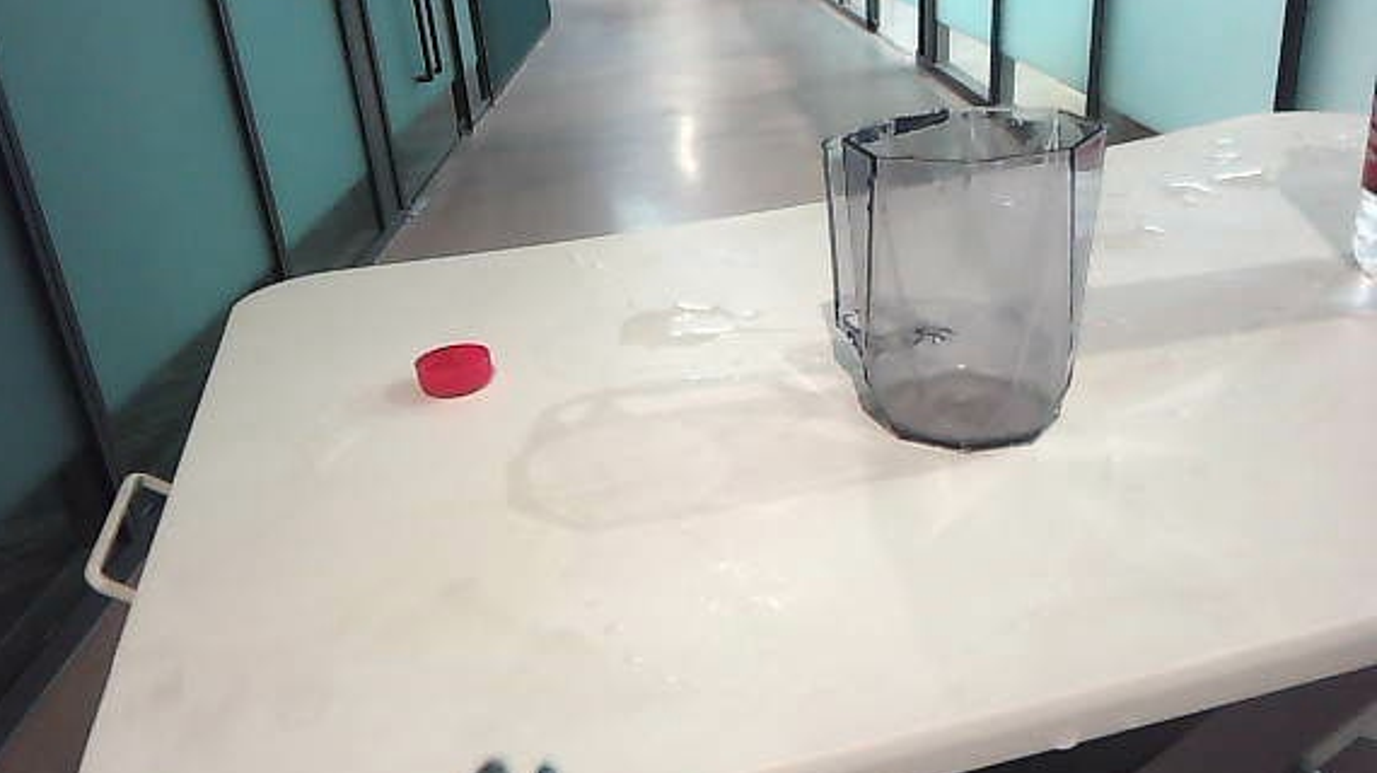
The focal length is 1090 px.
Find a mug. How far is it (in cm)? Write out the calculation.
Location: (965, 281)
Endpoints: (965, 112), (965, 448)
Span in pixels = 448 − 112 = 336 px
True span ≈ 11.6 cm
Distance = focal length × true span / span in pixels = 1090 × 11.6 / 336 = 37.6 cm
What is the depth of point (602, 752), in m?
0.265
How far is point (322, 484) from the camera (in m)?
0.407
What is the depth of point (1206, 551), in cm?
31.2
